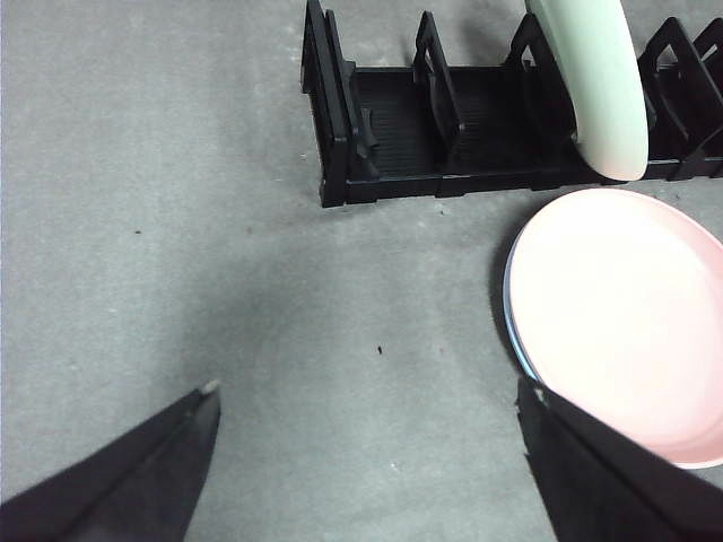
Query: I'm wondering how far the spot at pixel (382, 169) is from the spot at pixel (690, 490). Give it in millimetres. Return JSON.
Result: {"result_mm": 335}
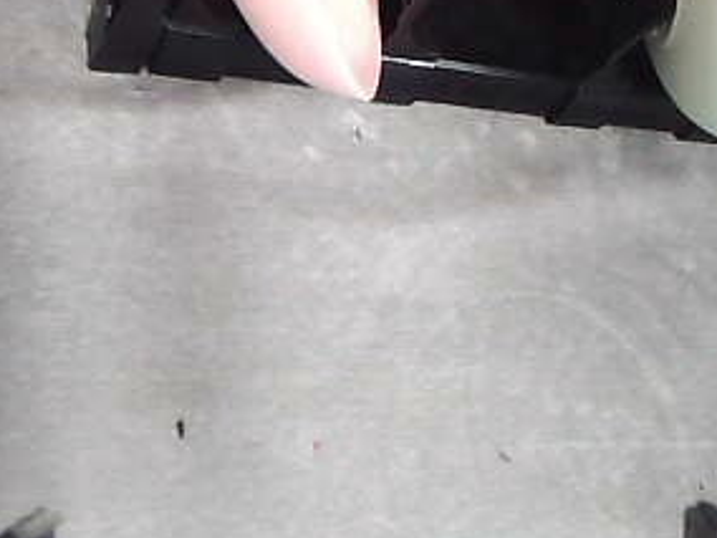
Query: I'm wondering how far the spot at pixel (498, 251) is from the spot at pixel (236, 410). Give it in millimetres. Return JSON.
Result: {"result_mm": 115}
